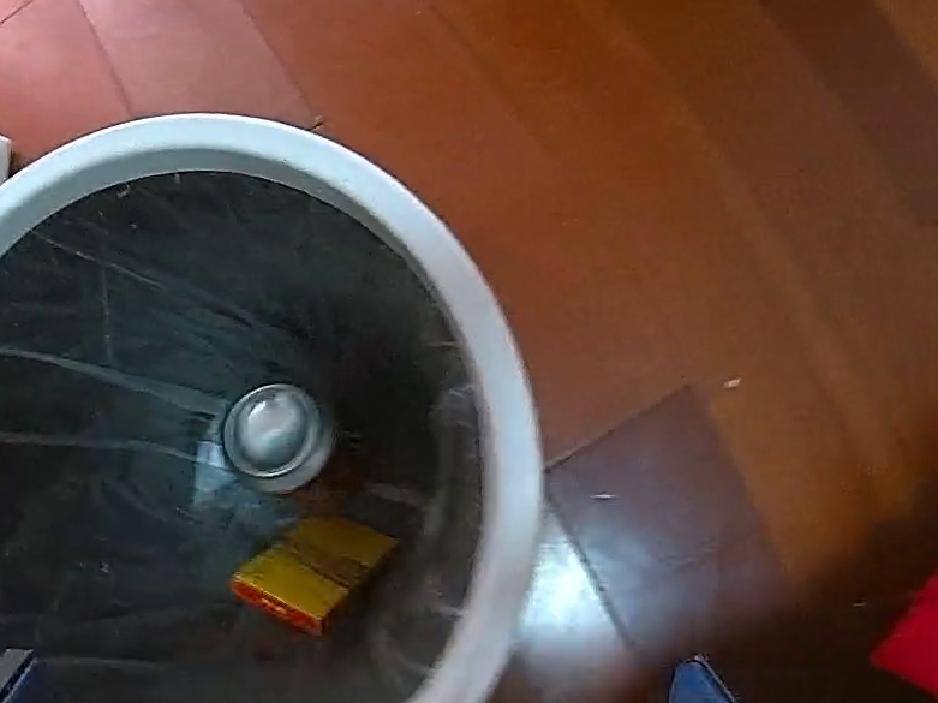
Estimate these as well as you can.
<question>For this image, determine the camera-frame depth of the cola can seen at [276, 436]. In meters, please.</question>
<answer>0.358 m</answer>
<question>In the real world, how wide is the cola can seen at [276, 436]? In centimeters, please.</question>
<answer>5.4 cm</answer>
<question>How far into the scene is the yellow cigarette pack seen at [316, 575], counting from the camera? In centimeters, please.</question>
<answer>41.9 cm</answer>
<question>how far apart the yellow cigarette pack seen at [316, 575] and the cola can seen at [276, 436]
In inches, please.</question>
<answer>3.9 in</answer>
